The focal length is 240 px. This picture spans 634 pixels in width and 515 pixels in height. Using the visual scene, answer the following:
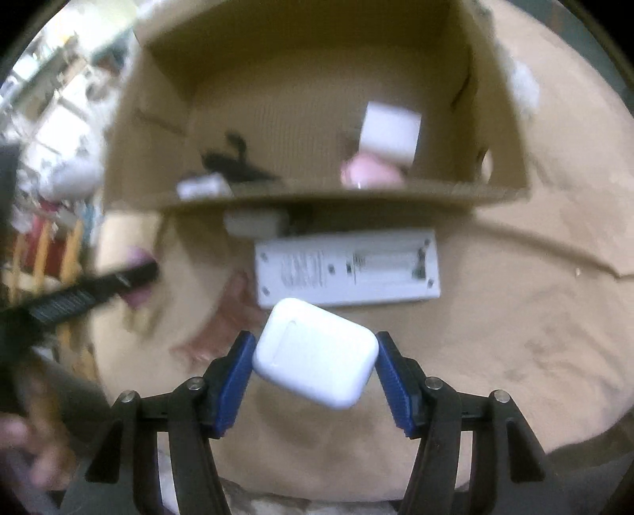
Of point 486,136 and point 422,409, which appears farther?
point 486,136

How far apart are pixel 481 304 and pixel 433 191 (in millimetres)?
103

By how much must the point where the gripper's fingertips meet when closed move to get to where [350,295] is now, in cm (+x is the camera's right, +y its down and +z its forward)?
(2.1, -2.3, 2.6)

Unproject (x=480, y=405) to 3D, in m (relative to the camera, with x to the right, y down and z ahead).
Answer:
(0.057, 0.046, 0.062)

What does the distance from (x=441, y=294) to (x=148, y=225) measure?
0.302 m

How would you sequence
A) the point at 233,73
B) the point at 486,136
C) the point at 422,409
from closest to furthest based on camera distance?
the point at 422,409 < the point at 486,136 < the point at 233,73

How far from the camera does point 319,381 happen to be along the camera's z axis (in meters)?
0.097

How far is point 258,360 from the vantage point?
0.102 m

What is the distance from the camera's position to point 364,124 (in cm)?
15.2

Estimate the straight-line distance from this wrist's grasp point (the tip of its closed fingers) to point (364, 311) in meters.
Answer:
0.047

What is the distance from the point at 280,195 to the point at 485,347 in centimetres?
16.5

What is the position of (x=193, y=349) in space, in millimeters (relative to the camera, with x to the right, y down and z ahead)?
(-107, 65, 186)

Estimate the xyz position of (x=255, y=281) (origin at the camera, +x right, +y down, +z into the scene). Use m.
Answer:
(-0.046, 0.005, 0.182)

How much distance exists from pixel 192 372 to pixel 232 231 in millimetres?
128

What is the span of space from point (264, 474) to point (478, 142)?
297 millimetres

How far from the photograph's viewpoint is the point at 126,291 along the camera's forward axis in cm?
11.8

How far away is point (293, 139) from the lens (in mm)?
191

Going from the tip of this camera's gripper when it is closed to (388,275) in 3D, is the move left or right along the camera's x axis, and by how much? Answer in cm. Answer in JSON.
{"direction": "right", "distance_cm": 4.6}

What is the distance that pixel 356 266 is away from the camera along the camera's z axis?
15.5 cm

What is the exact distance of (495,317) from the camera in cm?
13.8

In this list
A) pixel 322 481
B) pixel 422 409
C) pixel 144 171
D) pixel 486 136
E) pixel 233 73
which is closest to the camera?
pixel 422 409

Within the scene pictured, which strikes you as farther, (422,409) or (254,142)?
(254,142)

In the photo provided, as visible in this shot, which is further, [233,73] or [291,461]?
[233,73]

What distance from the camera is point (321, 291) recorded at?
0.158 meters

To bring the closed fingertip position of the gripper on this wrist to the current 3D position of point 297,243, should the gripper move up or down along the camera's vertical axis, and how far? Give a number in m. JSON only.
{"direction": "up", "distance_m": 0.057}

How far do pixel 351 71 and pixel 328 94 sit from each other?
0.119 ft

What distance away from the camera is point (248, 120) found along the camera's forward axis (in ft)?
0.650
